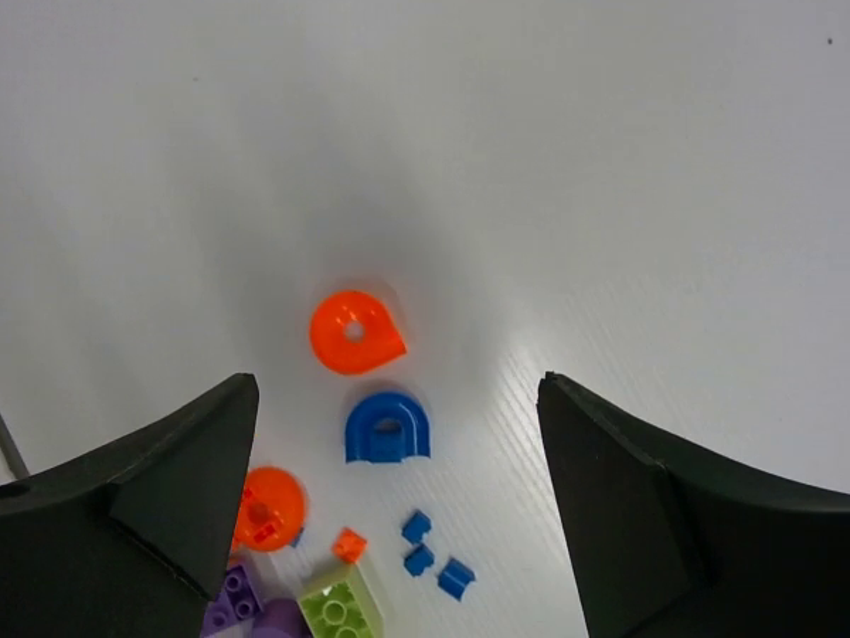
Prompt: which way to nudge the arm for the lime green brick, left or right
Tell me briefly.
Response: Left for the lime green brick.

